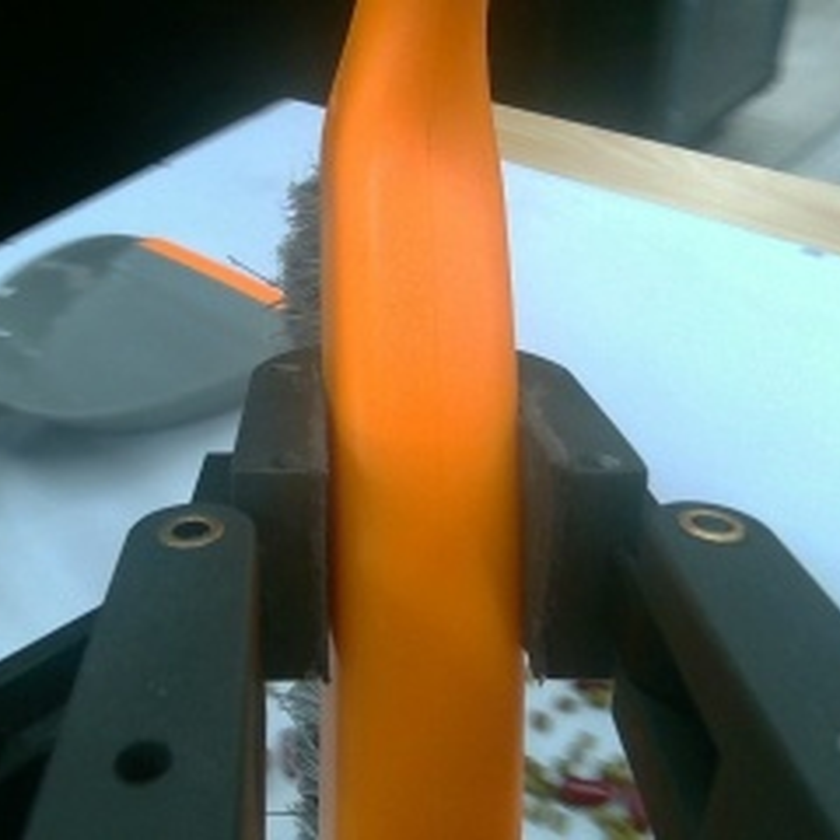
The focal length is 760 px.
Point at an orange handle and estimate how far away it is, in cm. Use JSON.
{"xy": [418, 775], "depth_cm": 8.3}
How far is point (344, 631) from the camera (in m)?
0.086
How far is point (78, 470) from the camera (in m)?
0.334
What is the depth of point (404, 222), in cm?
7.7
